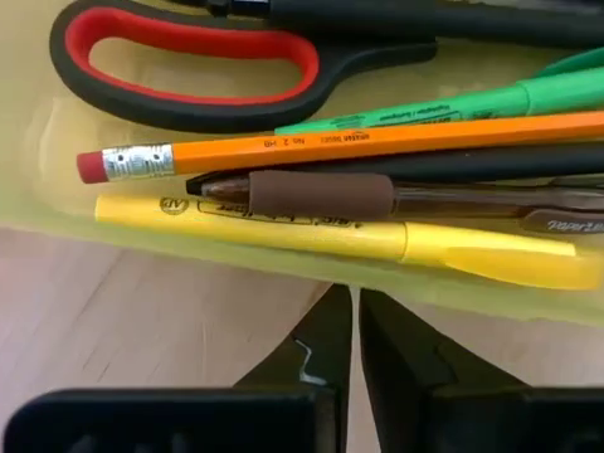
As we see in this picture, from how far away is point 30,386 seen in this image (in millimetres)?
114

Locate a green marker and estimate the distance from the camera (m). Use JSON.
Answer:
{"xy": [516, 93], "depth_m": 0.111}

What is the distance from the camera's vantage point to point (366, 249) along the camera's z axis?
10.1 centimetres

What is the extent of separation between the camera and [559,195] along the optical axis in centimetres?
10.9

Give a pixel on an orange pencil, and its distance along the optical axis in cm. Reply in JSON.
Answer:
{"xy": [390, 136], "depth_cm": 10.0}

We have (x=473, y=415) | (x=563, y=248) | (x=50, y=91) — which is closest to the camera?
(x=473, y=415)

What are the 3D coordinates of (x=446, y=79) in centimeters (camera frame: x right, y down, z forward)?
(4.7, -4.8, 13.1)

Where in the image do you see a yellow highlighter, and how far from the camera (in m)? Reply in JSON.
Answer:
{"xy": [351, 237], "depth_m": 0.100}

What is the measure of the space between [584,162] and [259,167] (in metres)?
0.089

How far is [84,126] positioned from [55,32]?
0.087 ft

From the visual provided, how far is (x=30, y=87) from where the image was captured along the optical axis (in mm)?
124

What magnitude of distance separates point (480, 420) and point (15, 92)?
14.5cm

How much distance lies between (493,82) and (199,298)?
0.117 metres

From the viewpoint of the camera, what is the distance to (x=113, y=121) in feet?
0.405

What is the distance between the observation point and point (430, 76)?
0.131m

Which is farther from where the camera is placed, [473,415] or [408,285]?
[408,285]

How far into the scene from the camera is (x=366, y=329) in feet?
0.291

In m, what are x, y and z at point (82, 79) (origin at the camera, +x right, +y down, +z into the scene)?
(-0.055, -0.037, 0.103)

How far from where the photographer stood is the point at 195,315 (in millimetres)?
118

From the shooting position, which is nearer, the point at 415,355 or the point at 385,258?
the point at 415,355
